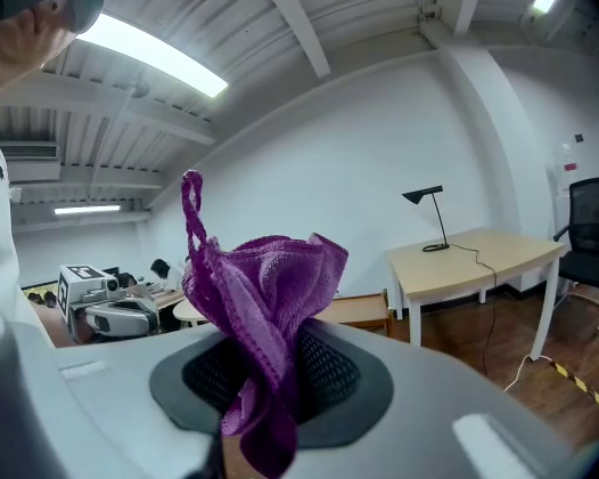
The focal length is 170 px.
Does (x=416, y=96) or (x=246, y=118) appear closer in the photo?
(x=416, y=96)

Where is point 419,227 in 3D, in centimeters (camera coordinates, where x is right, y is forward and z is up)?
(108.5, 140.1, 9.9)

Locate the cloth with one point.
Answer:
(262, 279)

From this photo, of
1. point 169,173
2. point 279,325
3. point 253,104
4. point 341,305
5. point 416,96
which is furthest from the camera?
point 169,173

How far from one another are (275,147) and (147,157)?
2187 mm

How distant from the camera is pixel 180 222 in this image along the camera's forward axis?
2.429 m

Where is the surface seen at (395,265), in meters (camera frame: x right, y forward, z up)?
(0.650, 1.090, -0.174)

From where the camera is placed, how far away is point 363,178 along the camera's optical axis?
5.002 ft

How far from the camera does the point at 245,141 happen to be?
1.929 meters

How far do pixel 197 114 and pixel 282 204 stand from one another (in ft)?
5.340

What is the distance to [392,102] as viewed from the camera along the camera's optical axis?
1.279m

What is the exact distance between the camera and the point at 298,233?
1.851 meters

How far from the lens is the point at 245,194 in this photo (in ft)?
6.692

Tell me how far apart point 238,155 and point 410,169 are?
196.1 centimetres

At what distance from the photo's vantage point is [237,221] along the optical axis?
84.74 inches

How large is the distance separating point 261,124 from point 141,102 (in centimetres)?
139.1

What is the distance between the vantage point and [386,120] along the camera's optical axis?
1341 millimetres

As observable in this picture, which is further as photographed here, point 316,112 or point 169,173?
point 169,173

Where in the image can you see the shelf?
(359, 311)
